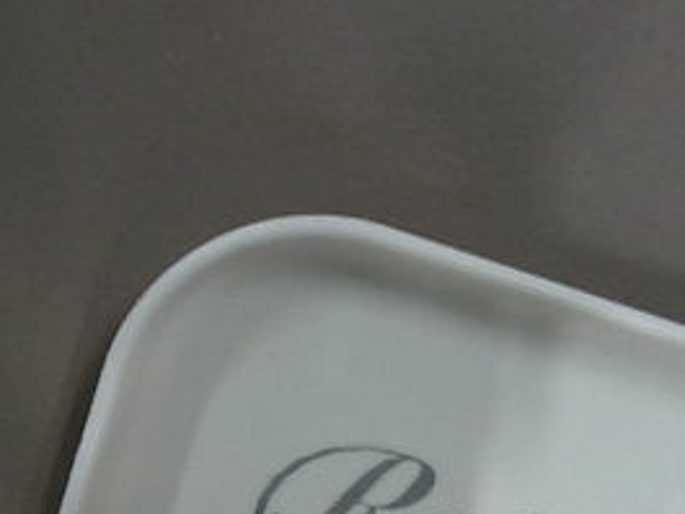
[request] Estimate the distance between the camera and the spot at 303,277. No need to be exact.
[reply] ~8in
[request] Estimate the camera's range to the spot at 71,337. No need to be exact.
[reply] ~8in
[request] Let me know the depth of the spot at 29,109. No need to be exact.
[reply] ~8in
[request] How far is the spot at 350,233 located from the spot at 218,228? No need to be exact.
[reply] ~1in
